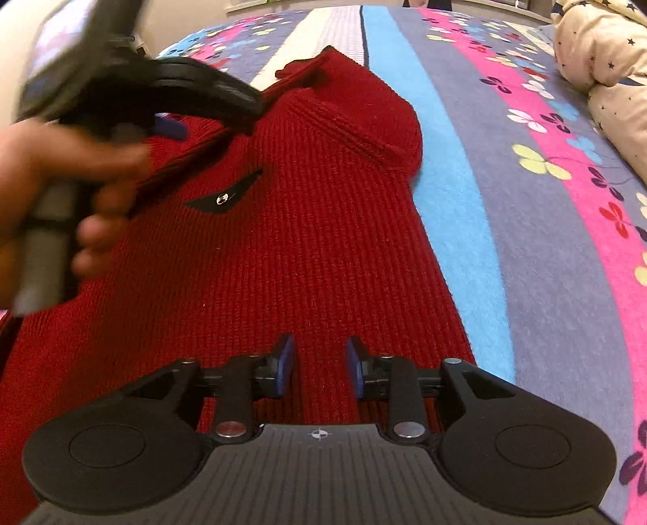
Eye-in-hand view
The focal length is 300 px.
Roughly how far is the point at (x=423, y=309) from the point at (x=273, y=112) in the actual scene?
Roughly 9.6 inches
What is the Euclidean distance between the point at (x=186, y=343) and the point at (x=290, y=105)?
Roughly 9.3 inches
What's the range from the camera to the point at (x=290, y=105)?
Roughly 10.6 inches
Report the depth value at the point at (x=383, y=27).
Roughly 24.7 inches
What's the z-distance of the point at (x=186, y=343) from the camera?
Roughly 7.0 inches
